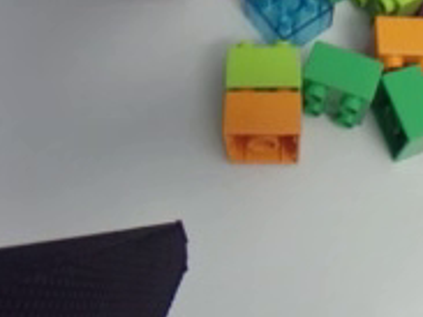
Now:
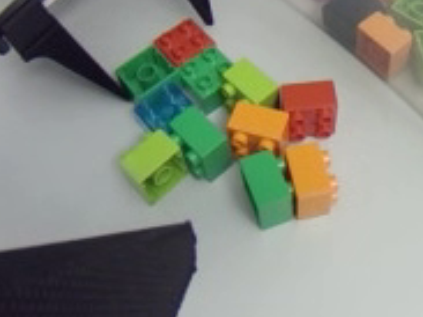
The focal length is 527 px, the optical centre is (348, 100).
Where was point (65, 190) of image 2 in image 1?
[141, 83]
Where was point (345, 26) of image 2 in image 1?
out of view
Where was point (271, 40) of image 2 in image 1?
out of view
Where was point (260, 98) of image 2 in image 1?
out of view
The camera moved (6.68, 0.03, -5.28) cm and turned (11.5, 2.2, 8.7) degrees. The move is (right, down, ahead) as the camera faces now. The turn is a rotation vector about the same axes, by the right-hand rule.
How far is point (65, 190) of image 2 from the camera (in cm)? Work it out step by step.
Same point in image 1: (141, 83)
Lens distortion: too large to triangulate
Depth by eye: about 28.8 cm
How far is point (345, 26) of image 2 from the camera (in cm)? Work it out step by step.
Same point in image 1: out of view, so can't triangulate
Depth by eye: about 34.4 cm
